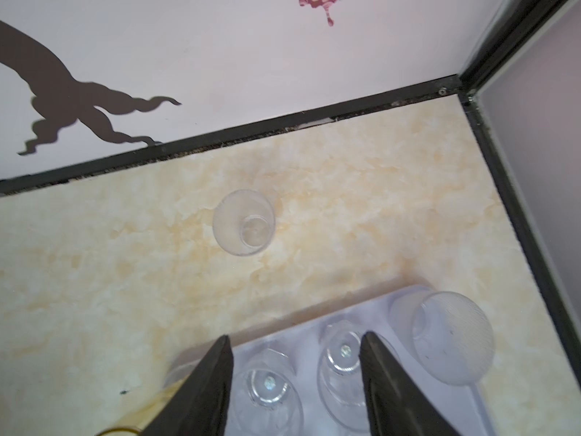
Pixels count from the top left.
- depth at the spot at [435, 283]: 33.6 centimeters.
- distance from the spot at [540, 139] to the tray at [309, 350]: 43.9 centimeters.
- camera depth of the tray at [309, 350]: 32.5 centimeters.
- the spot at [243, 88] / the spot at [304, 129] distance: 10.7 centimeters.
